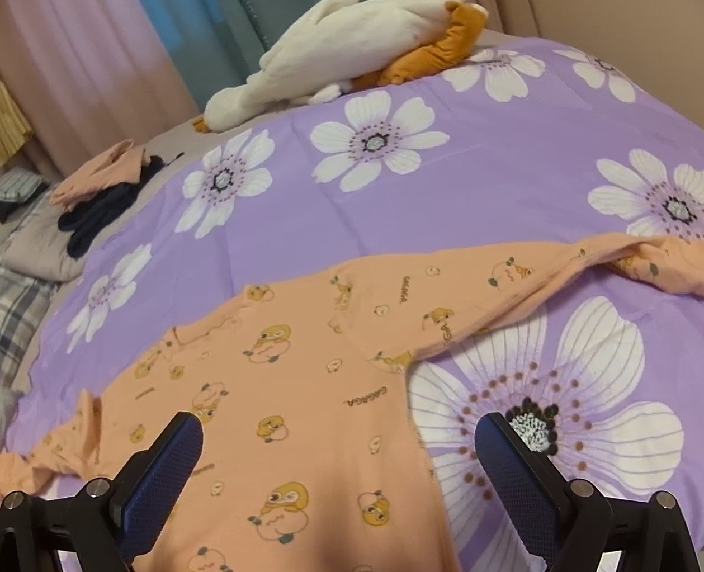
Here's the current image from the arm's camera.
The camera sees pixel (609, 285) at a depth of twenty-four centimetres.
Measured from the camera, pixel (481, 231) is thirty-three centimetres away.
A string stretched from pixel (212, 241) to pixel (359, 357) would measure thirty-seven centimetres.
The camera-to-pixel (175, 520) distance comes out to twenty centimetres.
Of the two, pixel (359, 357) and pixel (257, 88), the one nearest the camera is pixel (359, 357).
